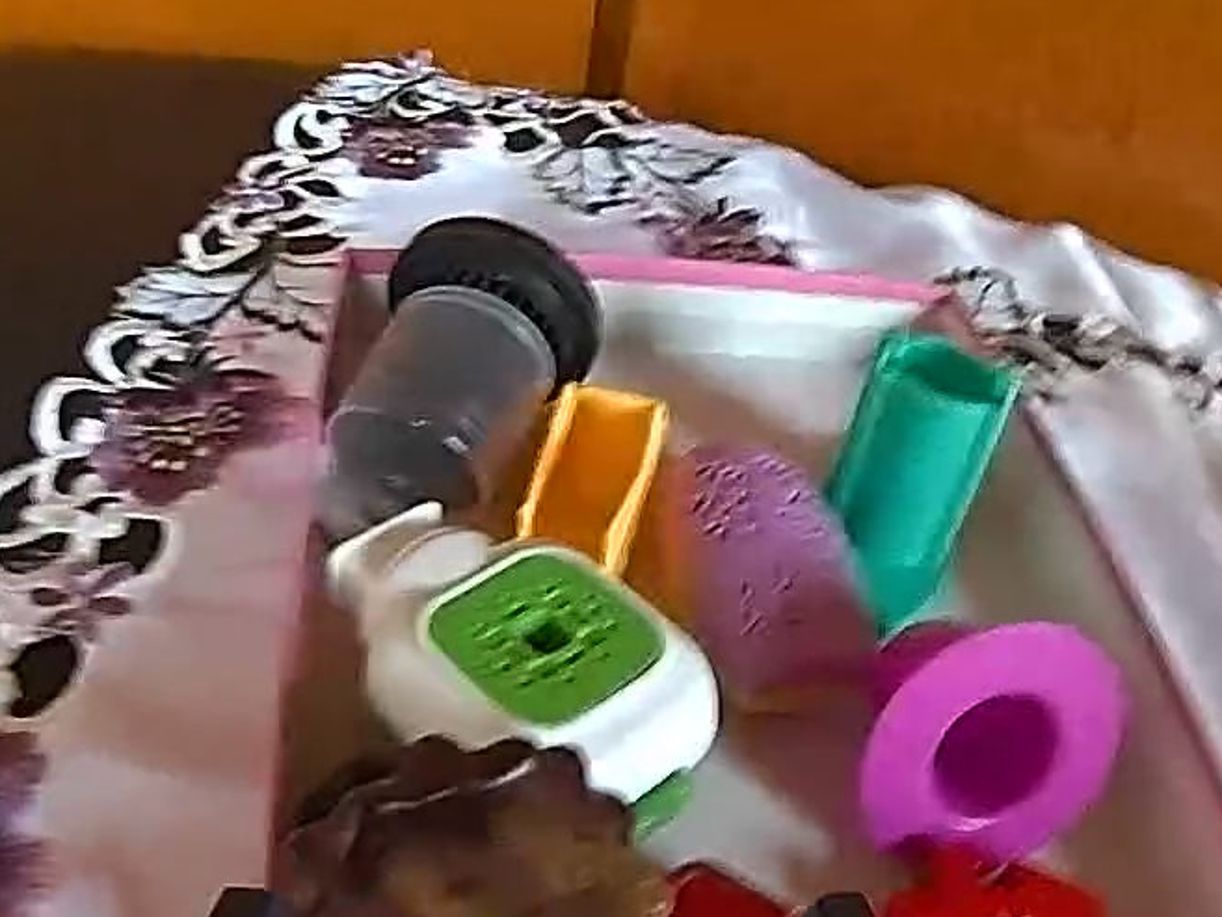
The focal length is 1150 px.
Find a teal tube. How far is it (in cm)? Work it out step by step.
Position in the image: (921, 478)
Opposite edges: (834, 459), (972, 505)
Apparent size = √((972 − 834)² + (505 − 459)²) = 145 px
Actual size ≈ 3.5 cm
Depth = focal length × actual size / apparent size = 1150 × 3.5 / 145 = 27.8 cm
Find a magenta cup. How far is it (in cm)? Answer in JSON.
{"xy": [996, 739], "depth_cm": 21.5}
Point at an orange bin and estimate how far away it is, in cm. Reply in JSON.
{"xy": [596, 478], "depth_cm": 26.0}
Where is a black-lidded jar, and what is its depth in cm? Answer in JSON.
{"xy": [475, 358], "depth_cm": 25.6}
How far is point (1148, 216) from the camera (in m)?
0.48
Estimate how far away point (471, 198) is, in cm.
39.7
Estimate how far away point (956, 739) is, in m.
0.22
